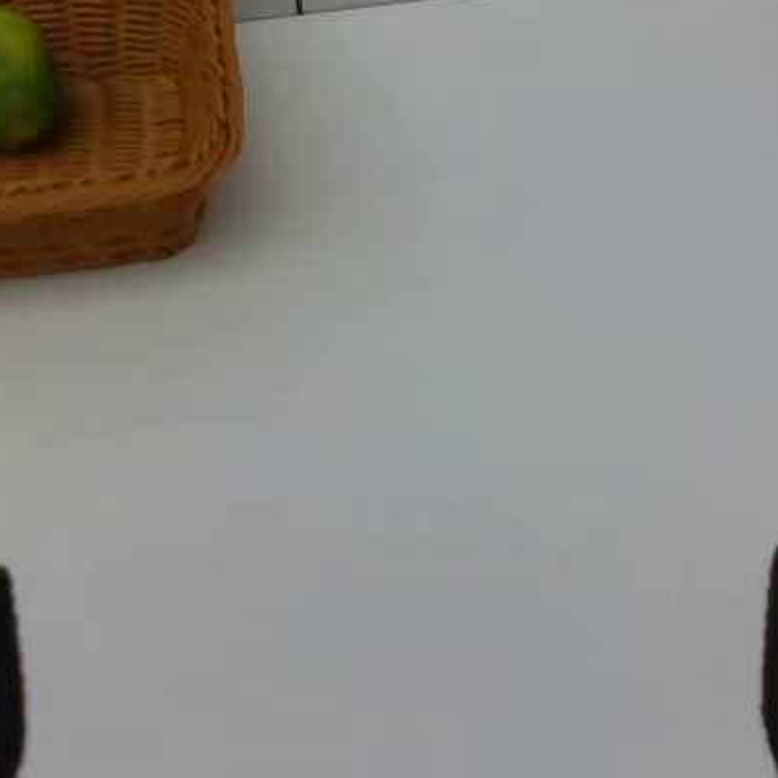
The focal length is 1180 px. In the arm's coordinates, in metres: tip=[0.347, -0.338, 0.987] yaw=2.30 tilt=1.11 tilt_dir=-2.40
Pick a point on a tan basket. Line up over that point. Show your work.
Tan basket: at (20, 199)
Where the gripper would land: below the image
Error right in the image ≈ -0.140 m
Error up in the image ≈ 0.295 m
Image right, in the arm's axes = (cos(yaw), sin(yaw)) = (cos(2.30), sin(2.30)) = (-0.666, 0.746)
Image up, in the arm's axes = (-sin(yaw), cos(yaw)) = (-0.746, -0.666)
Move = error right * image right + error up * image up = -0.140 * (-0.666, 0.746) + 0.295 * (-0.746, -0.666) = (-0.127, -0.301) m
Target = tip + move = (0.347, -0.338) + (-0.127, -0.301) = (0.220, -0.639) m
Distance to move = sqrt((-0.127)^2 + (-0.301)^2) = 0.327 m
Lined up already (within 0.02 m)? 0.327 >= 0.02, so no
